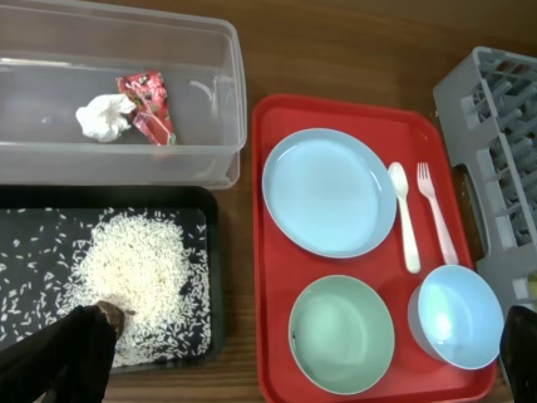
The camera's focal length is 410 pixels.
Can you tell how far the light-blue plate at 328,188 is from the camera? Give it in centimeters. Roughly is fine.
Approximately 55 centimeters
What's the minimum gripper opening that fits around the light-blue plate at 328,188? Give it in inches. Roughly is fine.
Approximately 7 inches
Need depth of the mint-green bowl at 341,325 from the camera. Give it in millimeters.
Approximately 471 millimeters
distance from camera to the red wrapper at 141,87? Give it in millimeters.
Approximately 517 millimeters
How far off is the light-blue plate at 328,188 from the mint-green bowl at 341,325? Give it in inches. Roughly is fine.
Approximately 7 inches
